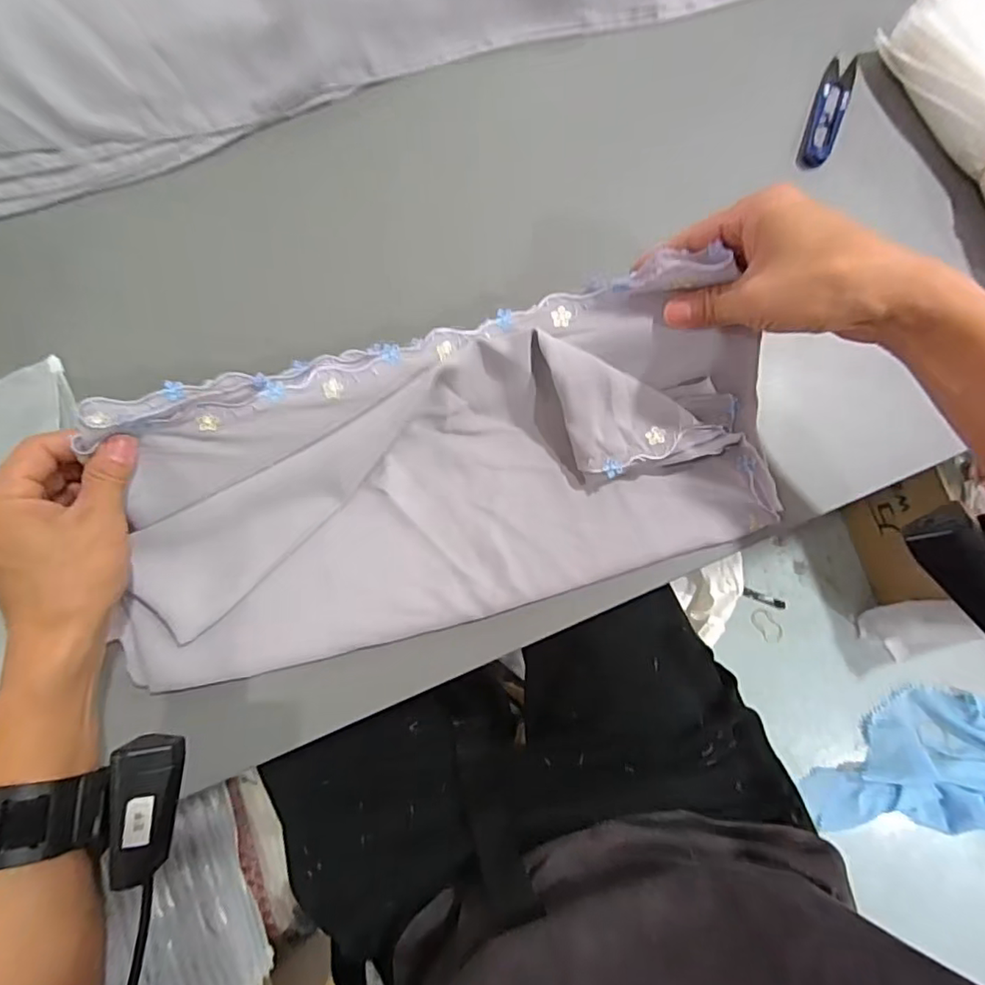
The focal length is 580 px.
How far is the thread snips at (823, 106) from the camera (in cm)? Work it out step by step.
Endpoints: (855, 55), (814, 169)
True span ~ 9.3 cm
Span in pixels = sqrt((855 - 814)**2 + (169 - 55)**2) = 121 px
Distance = focal length * true span / span in pixels = 580 * 9.3 / 121 = 44.6 cm
